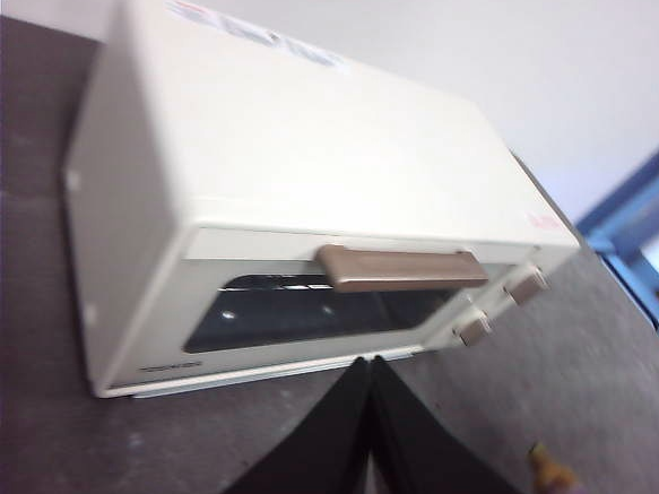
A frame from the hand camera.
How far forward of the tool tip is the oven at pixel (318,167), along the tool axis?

Approximately 20.4 cm

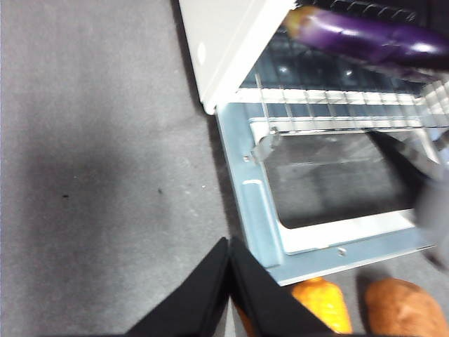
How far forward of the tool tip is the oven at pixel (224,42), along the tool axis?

Approximately 15.7 cm

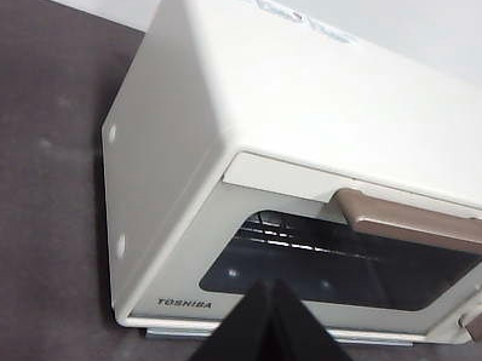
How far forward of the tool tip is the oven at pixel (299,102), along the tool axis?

Approximately 23.5 cm

